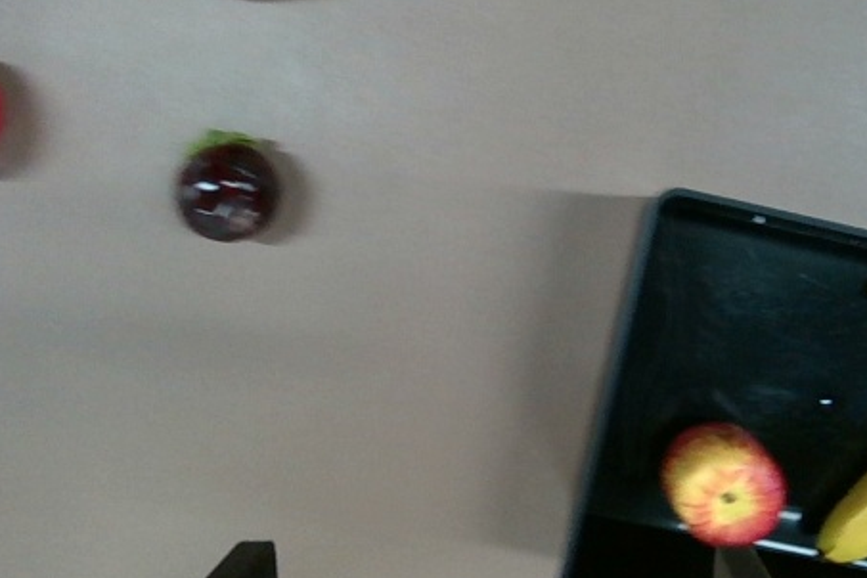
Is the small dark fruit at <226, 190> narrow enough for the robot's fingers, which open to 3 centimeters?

no

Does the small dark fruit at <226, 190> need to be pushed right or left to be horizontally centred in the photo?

right

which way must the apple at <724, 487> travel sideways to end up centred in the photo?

left

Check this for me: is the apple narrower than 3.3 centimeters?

no

